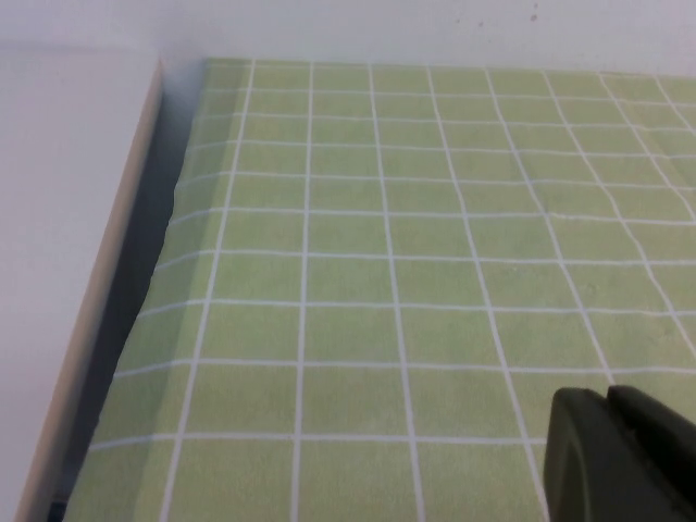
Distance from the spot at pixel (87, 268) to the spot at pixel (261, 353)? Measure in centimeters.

That's roughly 12.1 cm.

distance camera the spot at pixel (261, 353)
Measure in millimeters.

Looks like 329 mm.

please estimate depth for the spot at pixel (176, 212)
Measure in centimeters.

That's 42.4 cm.

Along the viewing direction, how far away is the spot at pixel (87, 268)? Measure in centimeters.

I'd say 37.4 cm.

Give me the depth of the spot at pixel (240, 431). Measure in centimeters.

About 29.3 cm.

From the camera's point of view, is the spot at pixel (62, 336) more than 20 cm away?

Yep.

